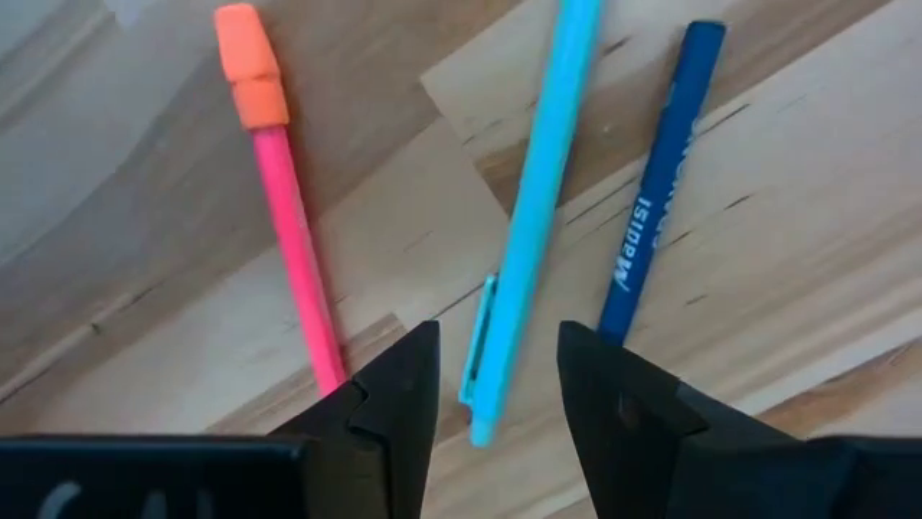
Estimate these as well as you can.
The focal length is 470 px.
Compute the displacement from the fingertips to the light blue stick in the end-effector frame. The light blue stick is 0.6 cm to the right, 3.5 cm up and 1.1 cm forward.
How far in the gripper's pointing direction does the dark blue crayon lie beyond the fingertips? Roughly 1.0 cm.
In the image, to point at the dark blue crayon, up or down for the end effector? That's a move up.
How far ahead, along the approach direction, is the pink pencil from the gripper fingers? That'd be 1.0 cm.
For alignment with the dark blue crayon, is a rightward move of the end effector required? yes
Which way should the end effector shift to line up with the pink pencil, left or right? Left for the pink pencil.
